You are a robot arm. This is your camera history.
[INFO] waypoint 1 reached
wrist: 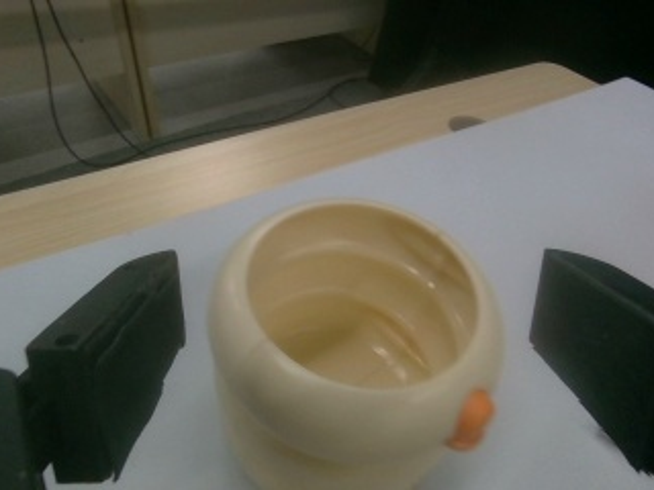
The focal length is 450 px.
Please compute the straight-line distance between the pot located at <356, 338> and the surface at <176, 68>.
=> 176.0 cm
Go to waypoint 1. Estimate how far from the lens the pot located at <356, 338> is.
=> 20.8 cm
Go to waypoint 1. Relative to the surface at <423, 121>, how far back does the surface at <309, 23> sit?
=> 96.5 cm
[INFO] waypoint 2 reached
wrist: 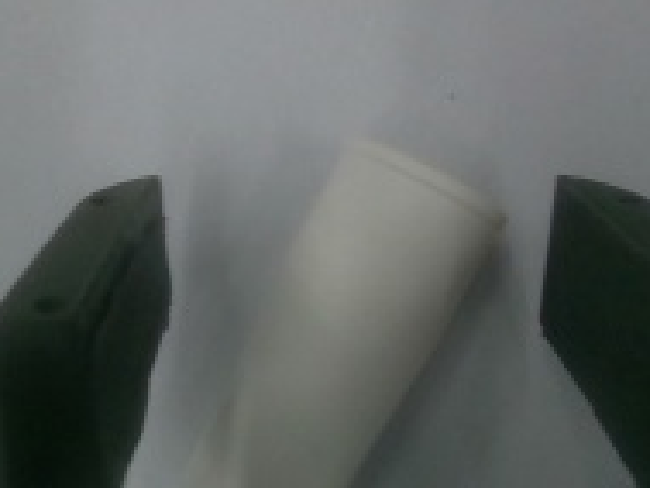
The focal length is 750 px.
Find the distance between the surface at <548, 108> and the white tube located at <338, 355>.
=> 5.4 cm
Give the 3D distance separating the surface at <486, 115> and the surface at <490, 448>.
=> 5.4 cm
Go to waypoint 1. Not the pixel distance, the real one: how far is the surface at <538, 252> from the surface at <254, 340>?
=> 25.2 cm
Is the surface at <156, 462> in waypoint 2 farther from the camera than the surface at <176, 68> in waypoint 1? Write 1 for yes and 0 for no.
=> 0
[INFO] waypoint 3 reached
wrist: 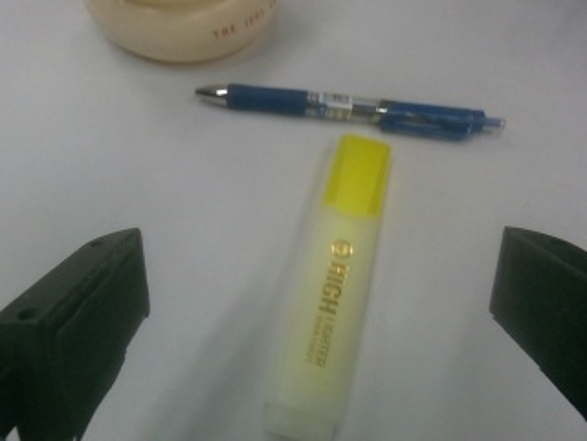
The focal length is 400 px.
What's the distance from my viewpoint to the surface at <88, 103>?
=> 19.1 cm
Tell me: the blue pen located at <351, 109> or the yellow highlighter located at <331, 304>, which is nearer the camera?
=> The yellow highlighter
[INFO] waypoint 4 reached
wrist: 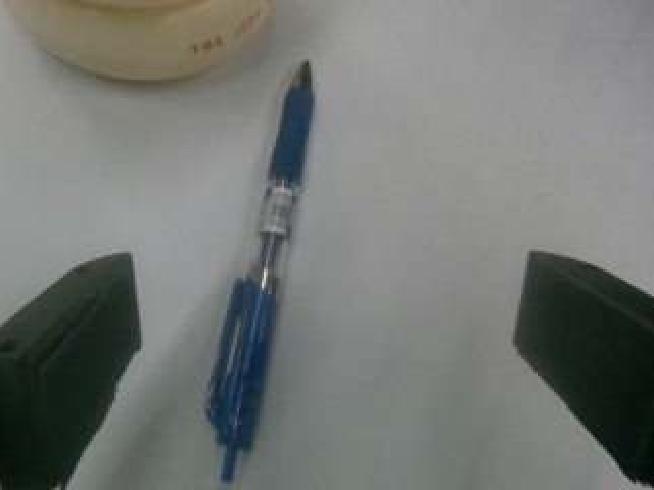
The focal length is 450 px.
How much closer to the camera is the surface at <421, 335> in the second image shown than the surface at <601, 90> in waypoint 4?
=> 10.8 cm
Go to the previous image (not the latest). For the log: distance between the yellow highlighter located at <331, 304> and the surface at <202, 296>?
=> 4.9 cm
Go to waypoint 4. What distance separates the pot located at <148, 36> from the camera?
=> 13.7 cm
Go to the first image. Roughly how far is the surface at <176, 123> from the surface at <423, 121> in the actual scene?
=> 121.1 cm
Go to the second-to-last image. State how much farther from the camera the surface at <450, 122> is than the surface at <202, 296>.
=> 4.2 cm
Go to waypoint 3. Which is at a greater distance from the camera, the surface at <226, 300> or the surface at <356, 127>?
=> The surface at <356, 127>
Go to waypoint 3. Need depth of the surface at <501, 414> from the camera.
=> 14.1 cm
